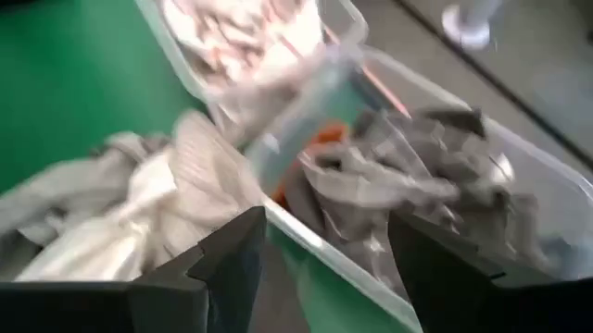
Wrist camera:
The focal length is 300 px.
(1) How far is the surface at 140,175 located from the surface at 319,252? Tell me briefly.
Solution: Looks like 18.2 centimetres.
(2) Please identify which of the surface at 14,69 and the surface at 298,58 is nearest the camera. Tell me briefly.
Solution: the surface at 298,58
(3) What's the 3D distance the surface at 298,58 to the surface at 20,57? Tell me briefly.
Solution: About 42.0 centimetres, straight-line.
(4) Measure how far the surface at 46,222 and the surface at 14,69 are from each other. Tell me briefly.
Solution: Around 29.9 centimetres, point to point.
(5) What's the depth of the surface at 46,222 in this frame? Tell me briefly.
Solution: It's roughly 25.5 centimetres from the lens.
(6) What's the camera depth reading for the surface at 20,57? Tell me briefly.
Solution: I'd estimate 42.2 centimetres.
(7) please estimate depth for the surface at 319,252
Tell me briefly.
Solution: About 21.1 centimetres.
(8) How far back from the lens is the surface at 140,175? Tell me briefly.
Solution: Looks like 27.6 centimetres.
